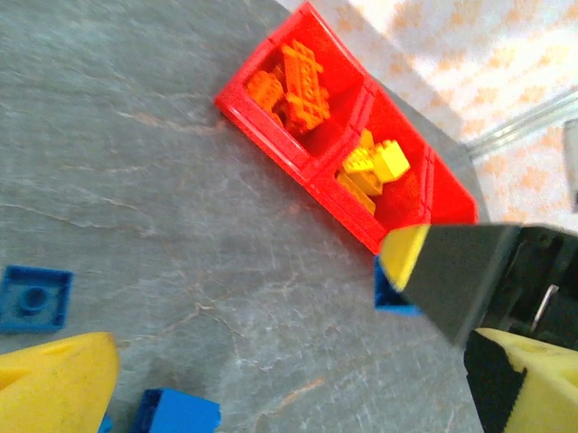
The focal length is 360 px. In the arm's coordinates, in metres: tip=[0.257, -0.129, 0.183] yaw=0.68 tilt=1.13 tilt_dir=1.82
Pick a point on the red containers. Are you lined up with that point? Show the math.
Red containers: at (272, 126)
Going straight down, the gripper lands at: (98, 386)
Gap right in the picture ≈ 0.090 m
Gap up in the picture ≈ 0.226 m
Picture right, in the arm's axes = (cos(yaw), sin(yaw)) = (cos(0.68), sin(0.68)) = (0.778, 0.629)
Picture up, in the arm's axes = (-sin(yaw), cos(yaw)) = (-0.629, 0.778)
Move = gap right × picture right + gap up × picture up = 0.090 × (0.778, 0.629) + 0.226 × (-0.629, 0.778) = (-0.072, 0.232) m
Goal = tip + move = (0.257, -0.129) + (-0.072, 0.232) = (0.185, 0.103) m
Length of the move = √((-0.072)² + 0.232²) = 0.243 m
Lined up (within 0.02 m)? 0.243 ≥ 0.02, so no
